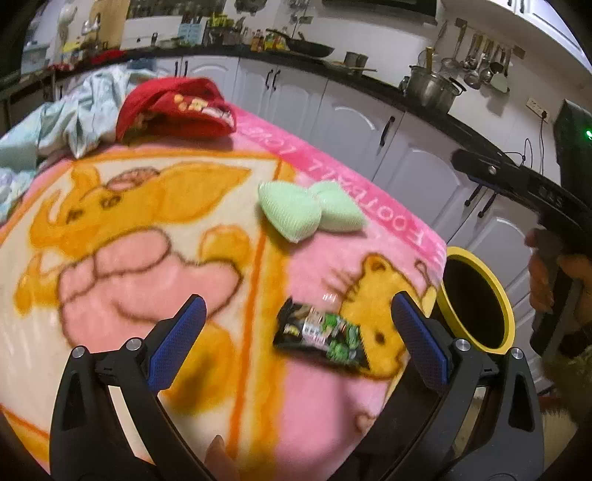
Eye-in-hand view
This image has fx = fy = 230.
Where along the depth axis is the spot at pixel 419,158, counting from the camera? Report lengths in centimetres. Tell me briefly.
Roughly 69.9cm.
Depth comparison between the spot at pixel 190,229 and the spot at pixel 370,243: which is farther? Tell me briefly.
Looks like the spot at pixel 370,243.
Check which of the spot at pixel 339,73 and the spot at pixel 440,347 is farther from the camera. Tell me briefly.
I think the spot at pixel 339,73.
